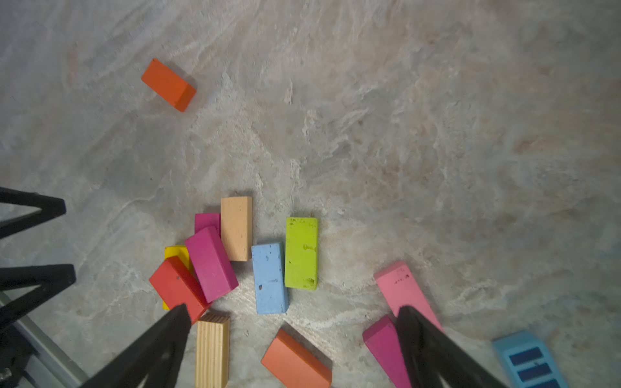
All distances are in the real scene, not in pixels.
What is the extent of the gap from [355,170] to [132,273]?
0.277 m

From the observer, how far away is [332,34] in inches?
9.09

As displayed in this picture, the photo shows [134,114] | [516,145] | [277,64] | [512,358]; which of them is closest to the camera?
[512,358]

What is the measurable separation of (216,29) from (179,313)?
28.9 centimetres

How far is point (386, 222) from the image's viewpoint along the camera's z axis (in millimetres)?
206

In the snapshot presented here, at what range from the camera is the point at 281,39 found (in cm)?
24.2

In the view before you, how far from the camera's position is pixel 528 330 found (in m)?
0.178

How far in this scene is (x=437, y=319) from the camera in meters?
0.191

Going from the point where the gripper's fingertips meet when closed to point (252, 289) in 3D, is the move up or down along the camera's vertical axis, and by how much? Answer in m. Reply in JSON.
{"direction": "down", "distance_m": 0.042}

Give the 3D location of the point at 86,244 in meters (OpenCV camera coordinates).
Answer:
(-0.263, 0.059, 0.272)

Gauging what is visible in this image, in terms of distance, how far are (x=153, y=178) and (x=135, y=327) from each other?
0.162 m

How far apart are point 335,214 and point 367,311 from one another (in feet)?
0.291

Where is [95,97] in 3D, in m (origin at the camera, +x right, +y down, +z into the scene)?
(-0.267, -0.120, 0.288)

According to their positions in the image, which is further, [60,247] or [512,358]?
[60,247]

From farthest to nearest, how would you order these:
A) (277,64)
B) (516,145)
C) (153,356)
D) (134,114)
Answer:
1. (134,114)
2. (277,64)
3. (516,145)
4. (153,356)

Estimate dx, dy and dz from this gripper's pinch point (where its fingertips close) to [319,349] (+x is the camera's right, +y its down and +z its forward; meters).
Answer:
(0.021, 0.089, 0.114)

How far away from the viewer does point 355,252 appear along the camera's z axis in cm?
20.9

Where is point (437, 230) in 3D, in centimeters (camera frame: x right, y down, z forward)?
(12.8, 3.1, 19.7)

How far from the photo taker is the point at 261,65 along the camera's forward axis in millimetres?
244

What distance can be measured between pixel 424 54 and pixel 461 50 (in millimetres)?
32

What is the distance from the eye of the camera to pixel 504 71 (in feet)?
0.646

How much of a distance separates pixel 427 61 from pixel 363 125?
83 mm

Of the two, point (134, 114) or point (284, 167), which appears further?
point (134, 114)

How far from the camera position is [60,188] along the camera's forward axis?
11.32 inches

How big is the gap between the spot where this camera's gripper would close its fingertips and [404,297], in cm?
13.1

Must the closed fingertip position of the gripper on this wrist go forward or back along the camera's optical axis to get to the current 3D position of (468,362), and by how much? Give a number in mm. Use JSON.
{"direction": "back", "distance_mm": 34}

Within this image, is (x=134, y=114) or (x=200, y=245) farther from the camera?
(x=134, y=114)
